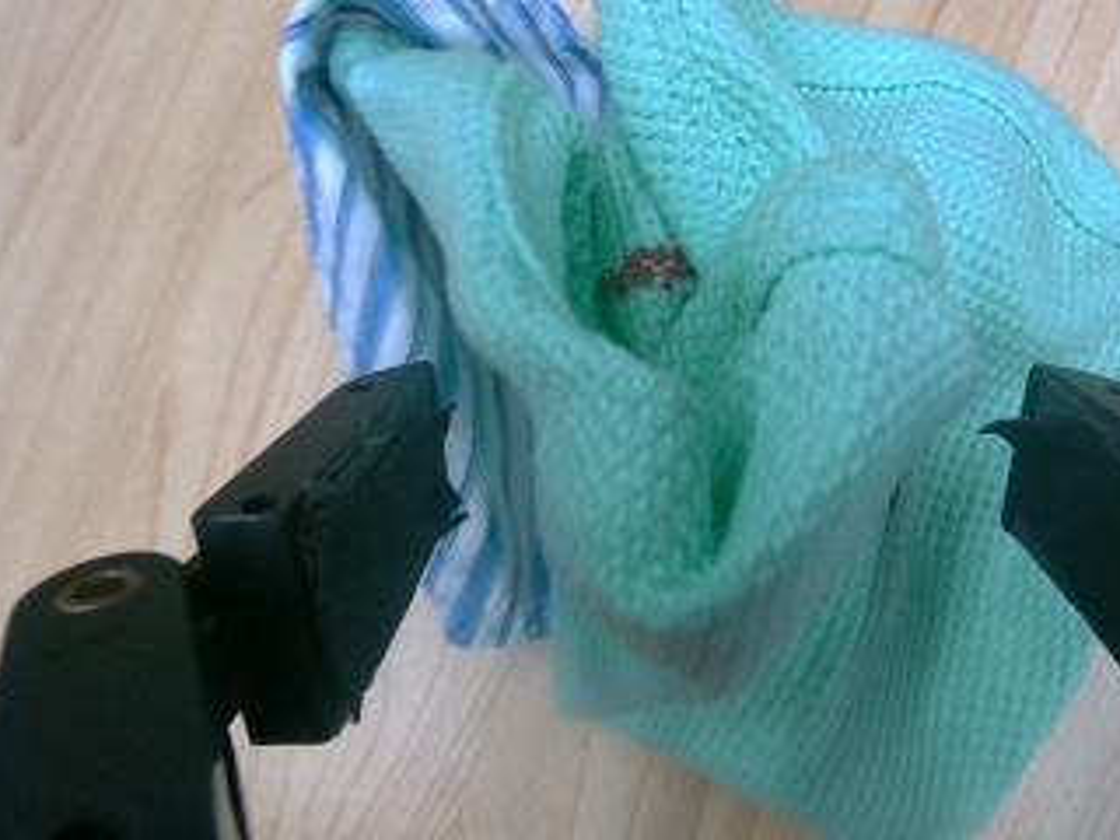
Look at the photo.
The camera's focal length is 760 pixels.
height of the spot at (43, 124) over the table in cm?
0.0 cm
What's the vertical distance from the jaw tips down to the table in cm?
3.3 cm
